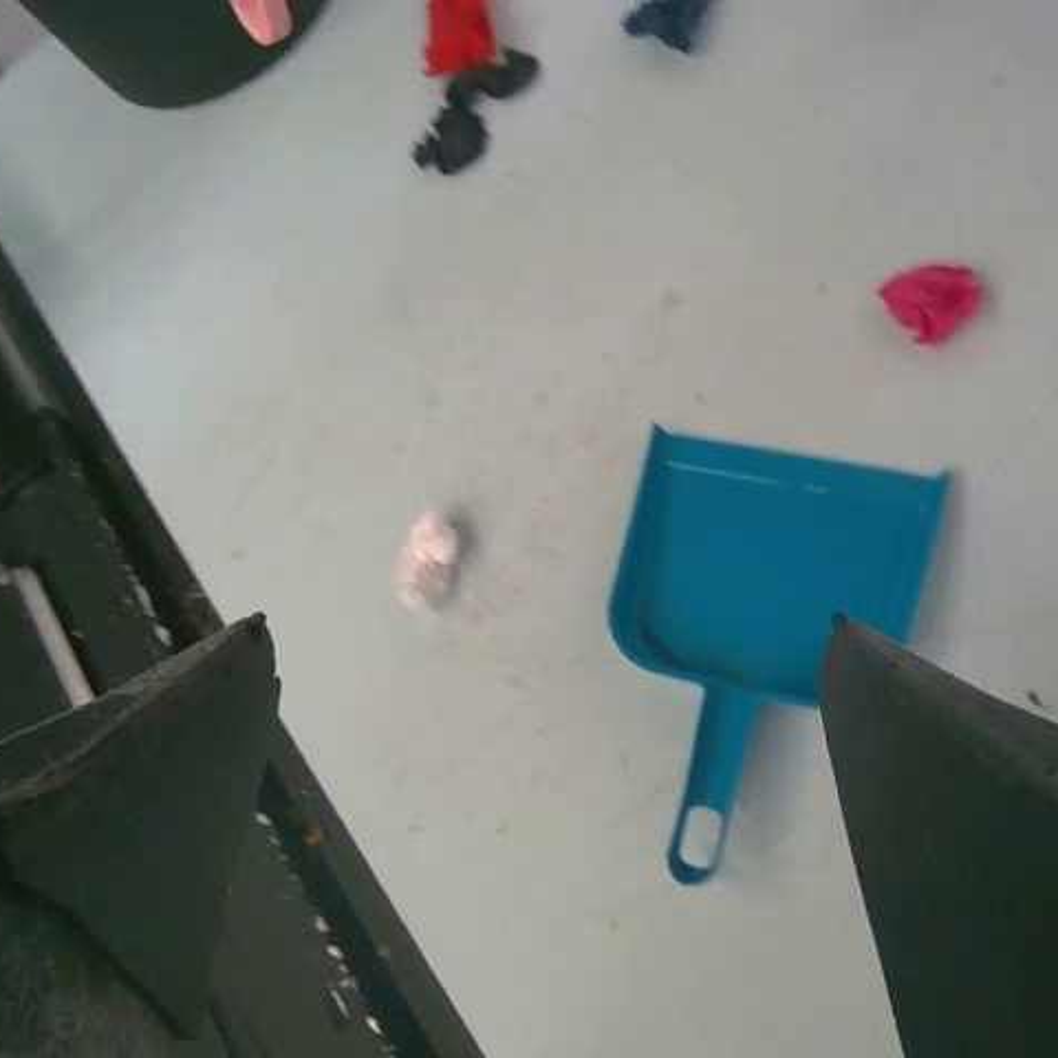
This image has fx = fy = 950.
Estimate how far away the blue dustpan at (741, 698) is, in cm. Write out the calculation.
Actual size ≈ 18.0 cm
Opposite edges: (697, 882), (800, 457)
Size in the image = √((800 − 697)² + (882 − 457)²) = 437 px
Distance = focal length × actual size / size in the image = 950 × 18.0 / 437 = 39.1 cm
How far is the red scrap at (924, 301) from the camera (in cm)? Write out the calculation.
Actual size ≈ 3.5 cm
Opposite edges: (901, 323), (963, 267)
Size in the image = √((963 − 901)² + (323 − 267)²) = 84 px
Distance = focal length × actual size / size in the image = 950 × 3.5 / 84 = 39.6 cm
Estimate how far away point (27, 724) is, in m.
0.47
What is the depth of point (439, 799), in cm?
40.6
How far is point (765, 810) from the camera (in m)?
0.37
